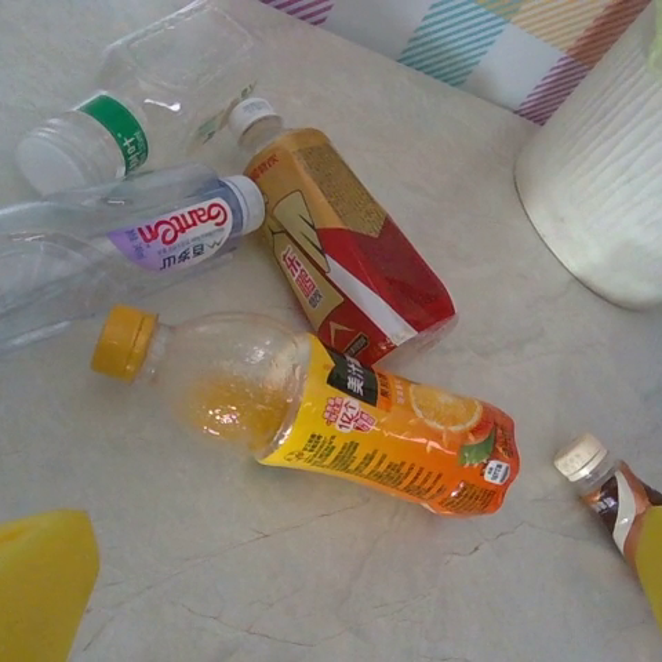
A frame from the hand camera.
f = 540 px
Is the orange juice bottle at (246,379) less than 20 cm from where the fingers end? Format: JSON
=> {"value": true}
